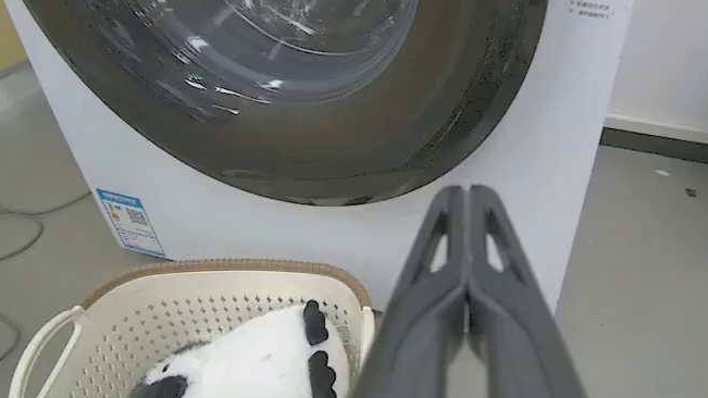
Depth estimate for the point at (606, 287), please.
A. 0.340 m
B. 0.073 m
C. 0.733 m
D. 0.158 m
C
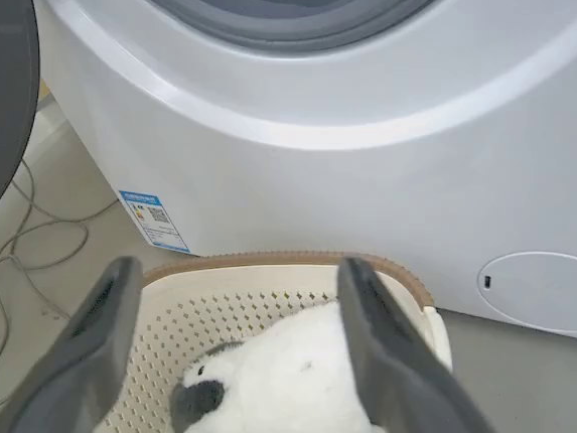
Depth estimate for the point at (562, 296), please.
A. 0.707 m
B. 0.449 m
B
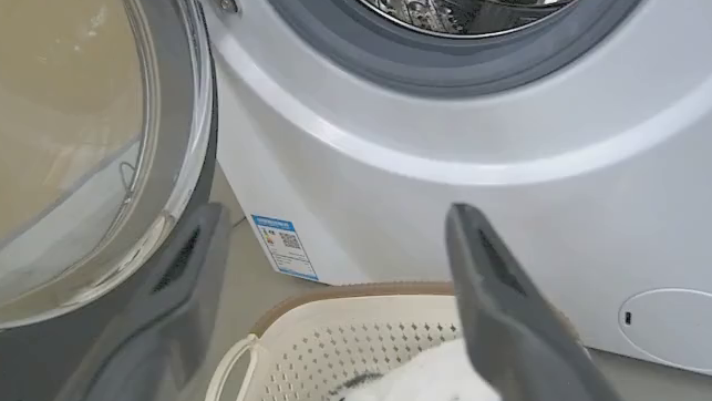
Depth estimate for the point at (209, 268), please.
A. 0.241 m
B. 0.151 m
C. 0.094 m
C
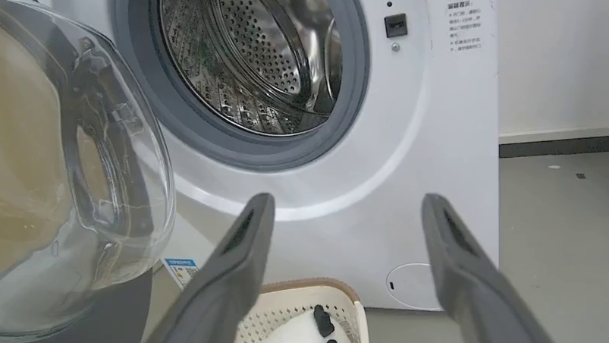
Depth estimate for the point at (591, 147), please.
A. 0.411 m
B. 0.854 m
B
